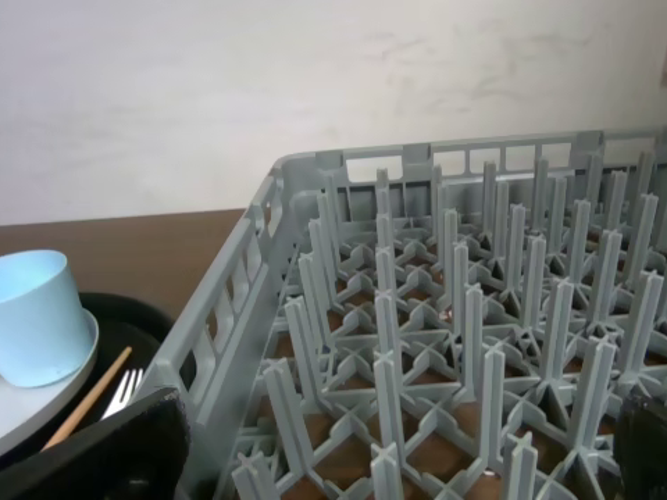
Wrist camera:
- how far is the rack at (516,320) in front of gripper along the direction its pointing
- 23.5 centimetres.
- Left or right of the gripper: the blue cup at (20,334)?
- Left.
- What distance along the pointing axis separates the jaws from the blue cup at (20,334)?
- 18.4 centimetres.
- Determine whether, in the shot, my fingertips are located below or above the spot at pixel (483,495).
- Above.
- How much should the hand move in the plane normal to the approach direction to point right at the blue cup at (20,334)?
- Left by 26.5 centimetres; down by 11.2 centimetres.
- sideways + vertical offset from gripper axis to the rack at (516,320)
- Right by 9.1 centimetres; down by 13.2 centimetres.
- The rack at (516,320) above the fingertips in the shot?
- Yes.
